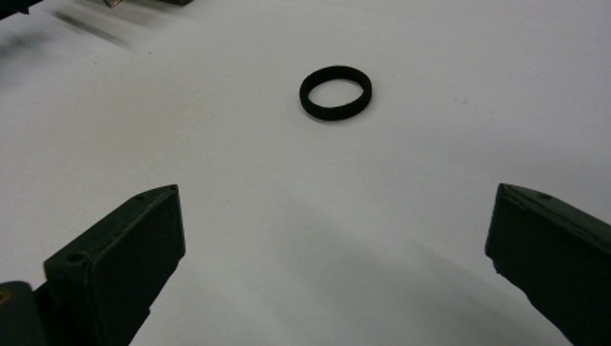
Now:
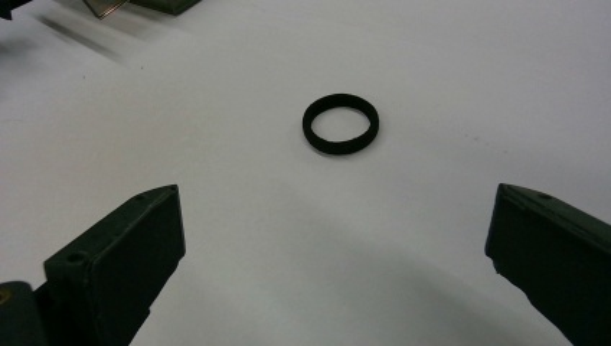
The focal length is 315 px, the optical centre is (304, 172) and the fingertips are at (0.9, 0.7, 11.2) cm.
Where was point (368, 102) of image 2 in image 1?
[362, 72]
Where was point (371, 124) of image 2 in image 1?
[364, 91]
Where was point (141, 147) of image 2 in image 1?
[148, 122]
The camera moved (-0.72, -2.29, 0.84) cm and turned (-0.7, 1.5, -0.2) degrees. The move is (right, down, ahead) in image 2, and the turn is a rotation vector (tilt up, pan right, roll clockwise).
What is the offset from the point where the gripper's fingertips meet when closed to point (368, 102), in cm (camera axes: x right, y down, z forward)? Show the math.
Match in image 1: (362, 72)
Lens distortion: small
Without the rotation = (362, 72) rotated by (0.7, -1.5, 0.2) degrees = (354, 68)
Parallax in y = 68 - 102 = -34 px
Pixels from centre = 68 - 172 = -104 px
Depth = (focal length × move down - pixels from centre × move ahead) / parallax = (315 × (-2.29) - (-104) × 0.84) / (-34) = (-721.35 - (-87.36)) / (-34) = -633.99 / (-34) = 18.6 cm
Right of the camera = (x - centre x) × depth / focal length = (368 - 304) × 18.6 / 315 = 3.8 cm
Down from the camera = (y - centre y) × depth / focal length = (102 - 172) × 18.6 / 315 = -4.1 cm
Offset = (right, down, depth) - fingertips = (3.8, -4.1, 18.6) - (0.9, 0.7, 11.2) = (2.9, -4.8, 7.4) cm
Between the fingers? no
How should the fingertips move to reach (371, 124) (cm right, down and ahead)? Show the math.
Match in image 1: (364, 91)
Lens distortion: small
Without the rotation = (364, 91) rotated by (0.7, -1.5, 0.2) degrees = (356, 87)
Parallax in y = 87 - 124 = -37 px
Pixels from centre = 87 - 172 = -85 px
Depth = (focal length × move down - pixels from centre × move ahead) / parallax = (315 × (-2.29) - (-85) × 0.84) / (-37) = (-721.35 - (-71.4)) / (-37) = -649.95 / (-37) = 17.6 cm
Right of the camera = (x - centre x) × depth / focal length = (371 - 304) × 17.6 / 315 = 3.7 cm
Down from the camera = (y - centre y) × depth / focal length = (124 - 172) × 17.6 / 315 = -2.7 cm
Offset = (right, down, depth) - fingertips = (3.7, -2.7, 17.6) - (0.9, 0.7, 11.2) = (2.8, -3.4, 6.4) cm
Between the fingers? no
